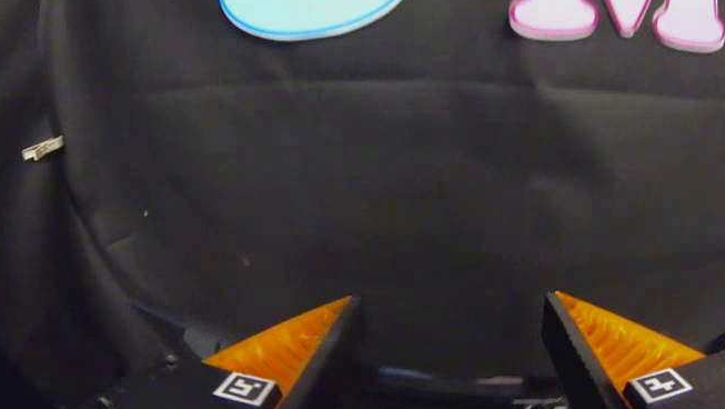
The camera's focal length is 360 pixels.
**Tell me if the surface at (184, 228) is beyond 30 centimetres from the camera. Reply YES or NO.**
YES

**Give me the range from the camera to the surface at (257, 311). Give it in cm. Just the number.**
73.1

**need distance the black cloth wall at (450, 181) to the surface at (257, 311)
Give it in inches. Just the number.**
20.7

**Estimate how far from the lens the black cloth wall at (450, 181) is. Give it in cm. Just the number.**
48.7

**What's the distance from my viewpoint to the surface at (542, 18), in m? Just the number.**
0.344

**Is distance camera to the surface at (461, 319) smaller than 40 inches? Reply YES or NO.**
YES

